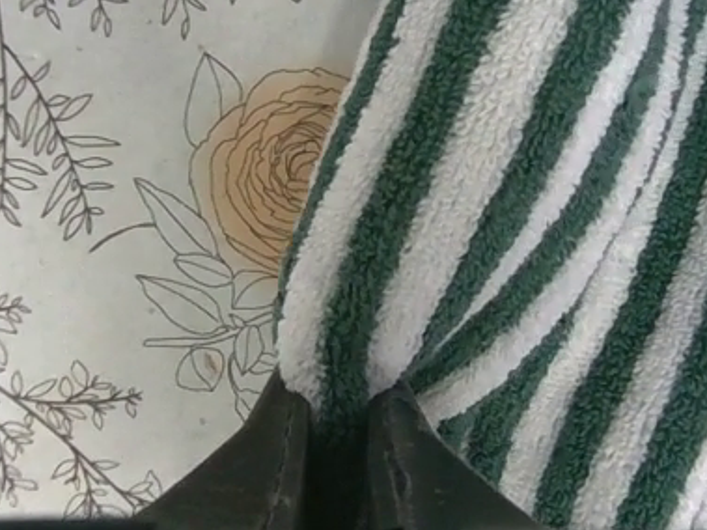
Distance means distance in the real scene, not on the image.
Based on this photo, what's the distance between the spot at pixel (541, 88) and the spot at pixel (213, 92)? A rough figure will do. Answer: about 2 inches
depth of the spot at pixel (49, 60)
A rough figure will do. Answer: about 5 inches
Need depth of the spot at pixel (293, 200) from the camera. A rough figure will do. Answer: about 6 inches
For the spot at pixel (541, 88) and the spot at pixel (213, 92), whose distance to the camera is larger? Answer: the spot at pixel (213, 92)
the depth at the spot at pixel (99, 101)? A rough figure will do. Answer: about 5 inches
Please report the distance between the lens and the spot at pixel (55, 159). A rough figure will do. Answer: about 5 inches
